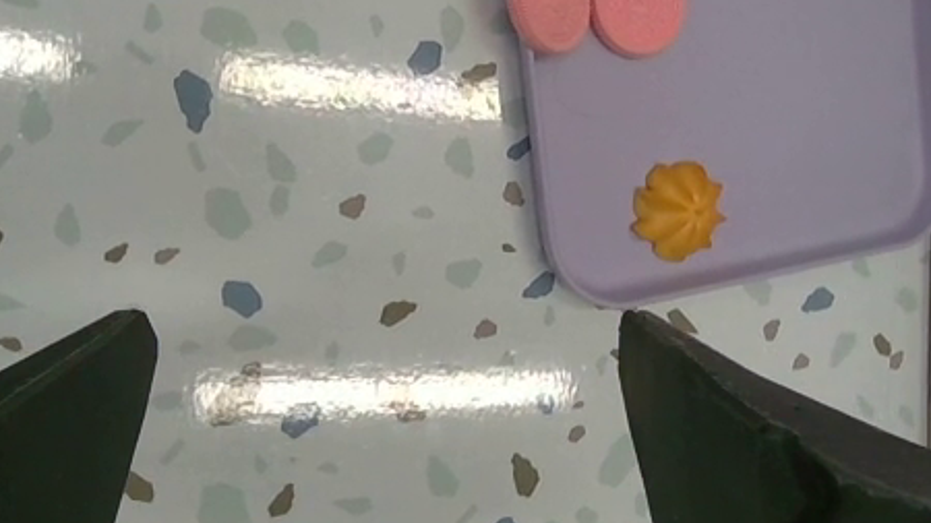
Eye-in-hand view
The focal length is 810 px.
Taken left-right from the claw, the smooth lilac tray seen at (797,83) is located 18.1 cm right.
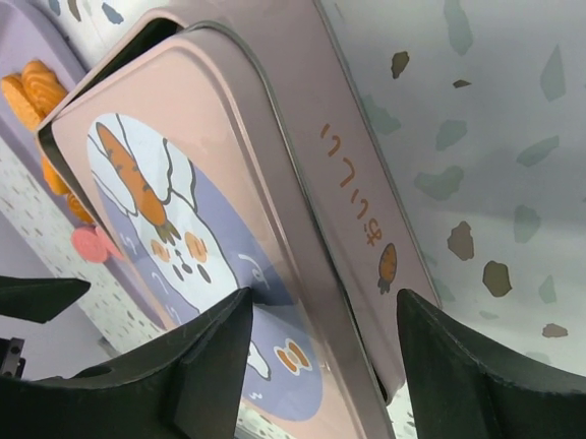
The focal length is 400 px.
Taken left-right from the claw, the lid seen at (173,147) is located 5.0 cm left.
